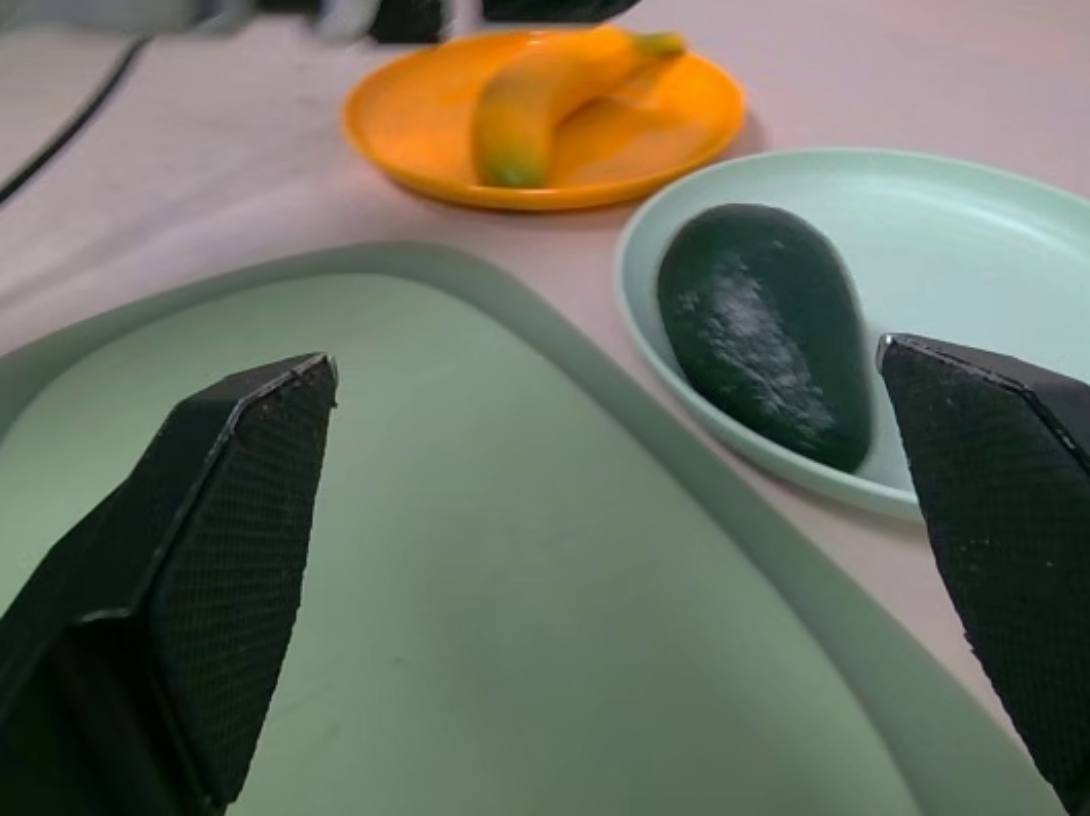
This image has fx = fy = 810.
- width check, the avocado vs 2.2cm: is it wider
(Y/N)
- Y.
- Which one is more distant from the lens: the avocado or the banana?
- The banana.
